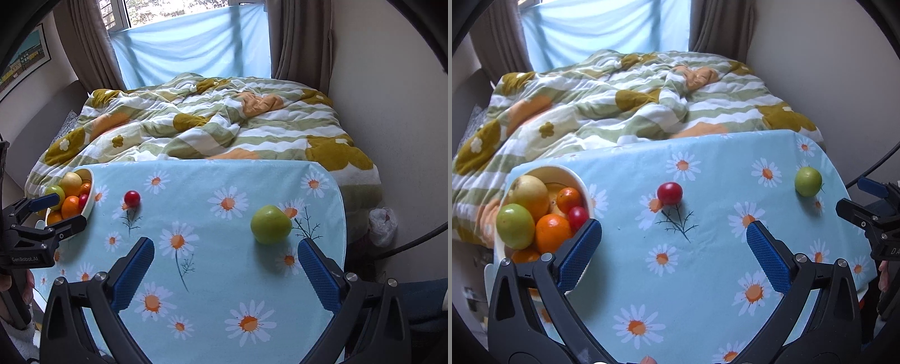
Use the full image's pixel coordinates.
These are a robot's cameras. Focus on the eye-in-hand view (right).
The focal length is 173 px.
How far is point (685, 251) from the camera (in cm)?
19.9
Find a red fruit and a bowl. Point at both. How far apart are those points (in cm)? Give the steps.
Red fruit: pixel (670, 193), depth ≈ 21.6 cm
Bowl: pixel (575, 175), depth ≈ 20.7 cm
Gap in the image plane ≈ 13.2 cm
Depth gap = 21.6 - 20.7 = 0.9 cm
Straight-line distance = √(gap in the image plane² + depth gap²) = √(13.2² + 0.9²) = 13.2 cm
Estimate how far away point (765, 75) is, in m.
0.912
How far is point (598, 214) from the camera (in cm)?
21.8
